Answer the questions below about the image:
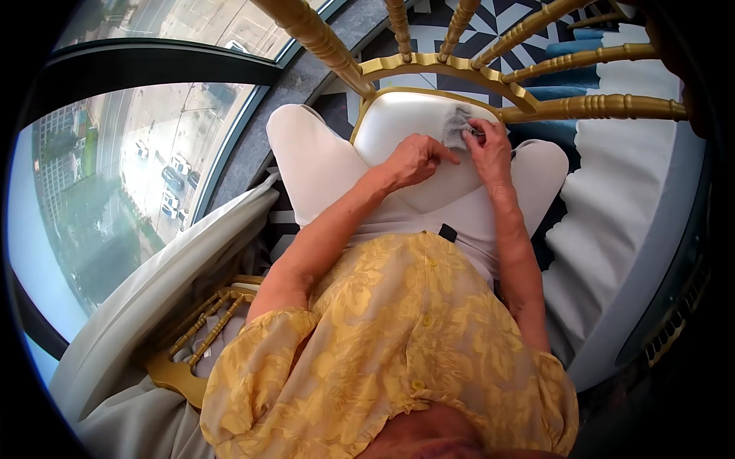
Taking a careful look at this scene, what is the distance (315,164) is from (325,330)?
12.63 inches

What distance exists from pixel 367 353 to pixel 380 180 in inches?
9.47

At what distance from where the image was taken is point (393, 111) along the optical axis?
427mm

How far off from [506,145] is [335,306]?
0.370 metres

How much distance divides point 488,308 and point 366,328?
0.154 m

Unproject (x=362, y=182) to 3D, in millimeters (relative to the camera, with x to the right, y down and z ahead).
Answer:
(-9, -65, 353)

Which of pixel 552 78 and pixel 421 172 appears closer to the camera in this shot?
pixel 421 172

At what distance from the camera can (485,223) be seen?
0.429 metres

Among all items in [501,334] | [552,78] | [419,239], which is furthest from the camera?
[552,78]

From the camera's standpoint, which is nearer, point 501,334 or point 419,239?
point 501,334

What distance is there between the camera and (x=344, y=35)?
0.573m

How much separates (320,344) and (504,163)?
0.379 m

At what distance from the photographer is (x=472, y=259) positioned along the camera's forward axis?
0.398 meters

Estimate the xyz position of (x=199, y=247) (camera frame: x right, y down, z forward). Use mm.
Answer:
(-427, 57, 477)

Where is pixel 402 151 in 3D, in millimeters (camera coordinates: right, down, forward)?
(53, -118, 359)

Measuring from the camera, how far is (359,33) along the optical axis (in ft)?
1.849

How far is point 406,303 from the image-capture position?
0.253 meters

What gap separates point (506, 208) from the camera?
1.105ft

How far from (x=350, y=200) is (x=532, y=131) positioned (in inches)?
26.42

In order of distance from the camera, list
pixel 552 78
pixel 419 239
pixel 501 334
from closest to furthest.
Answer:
pixel 501 334
pixel 419 239
pixel 552 78

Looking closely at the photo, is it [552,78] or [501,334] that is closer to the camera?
[501,334]

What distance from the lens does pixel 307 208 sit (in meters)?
0.475

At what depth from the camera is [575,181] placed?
0.401 m
